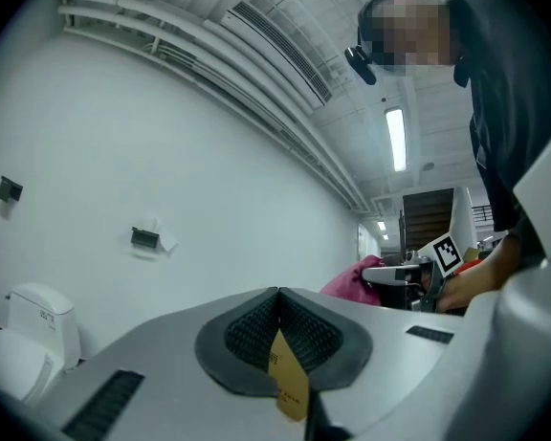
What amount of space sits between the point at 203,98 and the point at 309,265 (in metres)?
2.317

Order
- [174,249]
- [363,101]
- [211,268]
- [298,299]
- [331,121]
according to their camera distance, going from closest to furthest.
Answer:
[298,299] → [174,249] → [211,268] → [363,101] → [331,121]

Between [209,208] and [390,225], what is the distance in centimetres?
528.5

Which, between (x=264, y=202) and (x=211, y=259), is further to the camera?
(x=264, y=202)

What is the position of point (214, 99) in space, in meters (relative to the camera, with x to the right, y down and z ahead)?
(-0.614, -1.196, 1.126)

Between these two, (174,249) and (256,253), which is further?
(256,253)

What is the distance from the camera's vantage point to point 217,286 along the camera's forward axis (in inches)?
41.02

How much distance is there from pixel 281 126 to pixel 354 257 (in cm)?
356.1

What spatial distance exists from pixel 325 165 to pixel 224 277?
6.422 ft

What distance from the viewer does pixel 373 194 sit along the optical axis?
294.7 centimetres

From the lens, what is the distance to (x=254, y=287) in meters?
1.282

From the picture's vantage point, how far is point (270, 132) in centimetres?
152.6

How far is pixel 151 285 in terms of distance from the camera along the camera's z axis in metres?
0.719

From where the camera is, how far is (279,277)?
4.979 feet

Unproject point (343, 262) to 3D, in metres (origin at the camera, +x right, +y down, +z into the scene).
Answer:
(1.479, 0.923, 2.896)

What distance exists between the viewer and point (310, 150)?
181.6 cm

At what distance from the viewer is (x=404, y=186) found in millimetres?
2454
